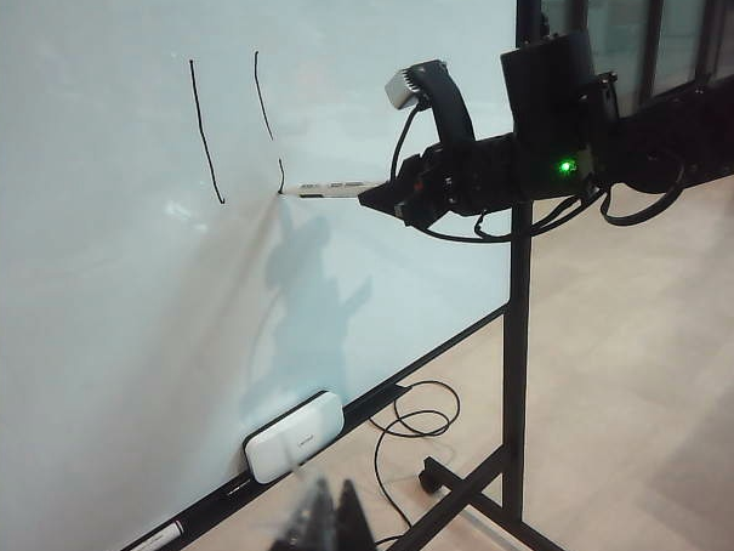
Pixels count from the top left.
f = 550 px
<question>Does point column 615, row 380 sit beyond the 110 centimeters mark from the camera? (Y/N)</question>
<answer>Y.</answer>
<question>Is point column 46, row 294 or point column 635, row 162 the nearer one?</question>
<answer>point column 635, row 162</answer>
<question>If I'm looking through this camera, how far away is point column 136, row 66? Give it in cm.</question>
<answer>46.0</answer>
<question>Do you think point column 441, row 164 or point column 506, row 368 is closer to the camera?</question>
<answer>point column 441, row 164</answer>
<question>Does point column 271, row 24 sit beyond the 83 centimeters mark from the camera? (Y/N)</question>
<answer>N.</answer>
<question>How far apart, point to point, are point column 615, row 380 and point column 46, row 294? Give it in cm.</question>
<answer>168.4</answer>
